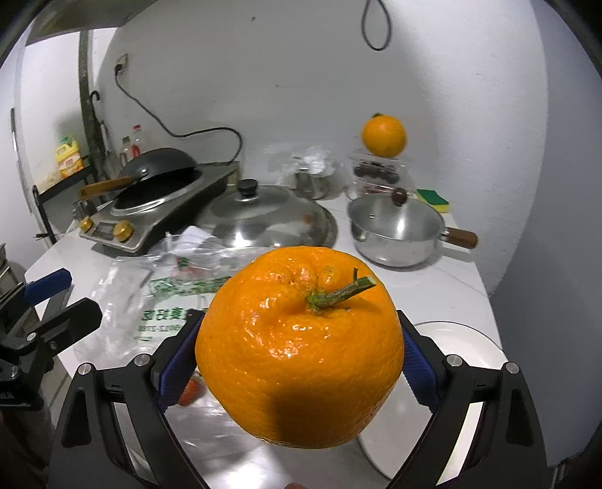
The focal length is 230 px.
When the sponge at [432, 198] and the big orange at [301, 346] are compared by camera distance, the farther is the sponge.
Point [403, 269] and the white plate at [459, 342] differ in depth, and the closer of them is the white plate at [459, 342].
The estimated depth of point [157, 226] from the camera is 14.8 in.
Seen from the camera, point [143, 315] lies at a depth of 11.3 in.
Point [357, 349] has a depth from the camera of 2.4 in.
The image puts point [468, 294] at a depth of 11.0 in.
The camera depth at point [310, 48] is 17.2 in.
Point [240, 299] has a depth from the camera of 2.7 in.
